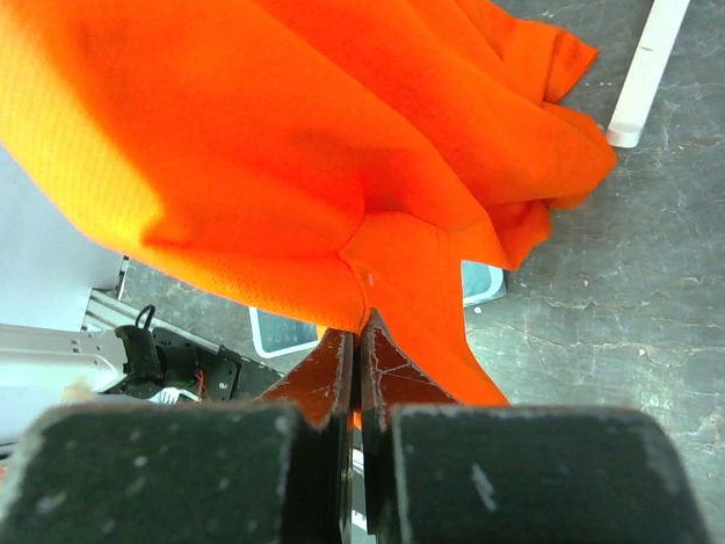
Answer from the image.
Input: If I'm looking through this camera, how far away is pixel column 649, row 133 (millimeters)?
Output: 437 mm
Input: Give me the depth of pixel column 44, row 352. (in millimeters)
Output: 464 mm
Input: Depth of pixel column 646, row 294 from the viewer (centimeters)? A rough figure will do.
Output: 42 cm
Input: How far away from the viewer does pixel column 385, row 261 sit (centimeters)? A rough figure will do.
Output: 17 cm
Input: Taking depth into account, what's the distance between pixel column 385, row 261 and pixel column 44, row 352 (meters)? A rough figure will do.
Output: 0.45 m
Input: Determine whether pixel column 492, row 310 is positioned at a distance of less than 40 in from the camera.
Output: yes
